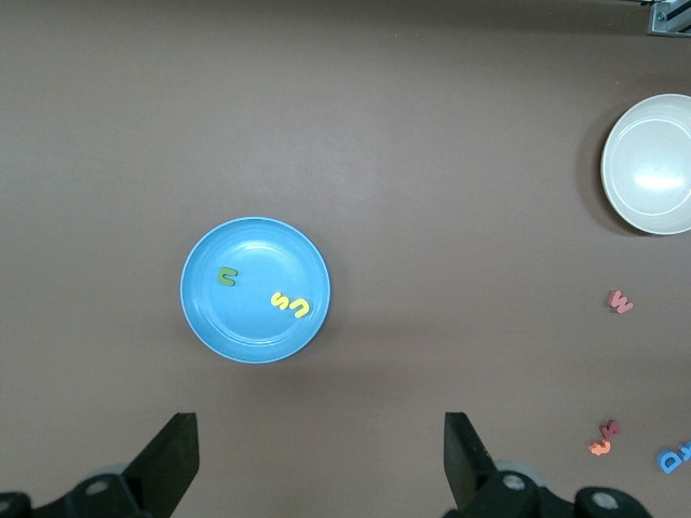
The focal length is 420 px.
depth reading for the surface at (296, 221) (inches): 22.8
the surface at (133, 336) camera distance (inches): 22.6
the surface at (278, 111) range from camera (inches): 22.3
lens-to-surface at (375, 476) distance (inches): 24.1
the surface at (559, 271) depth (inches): 24.1
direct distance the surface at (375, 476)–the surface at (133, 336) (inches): 15.8
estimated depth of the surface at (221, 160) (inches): 22.3
